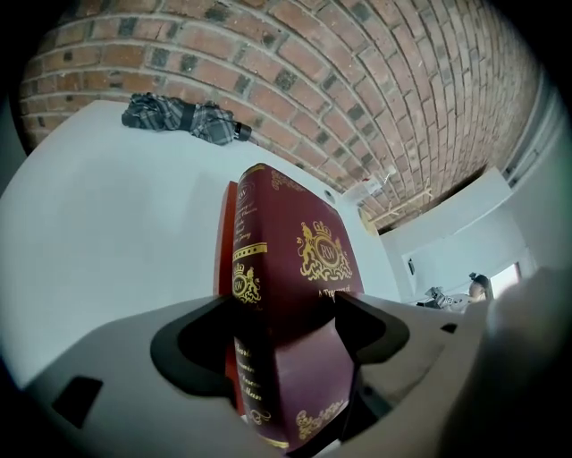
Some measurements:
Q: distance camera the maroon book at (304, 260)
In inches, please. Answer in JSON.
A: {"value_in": 4.4}
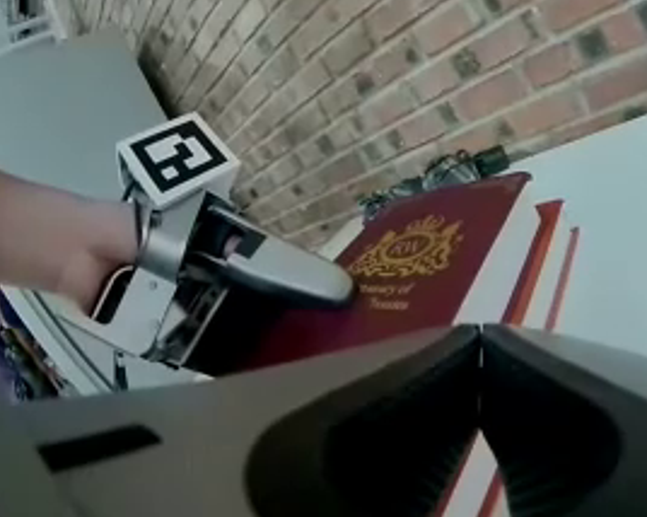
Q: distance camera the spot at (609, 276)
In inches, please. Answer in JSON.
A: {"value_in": 8.3}
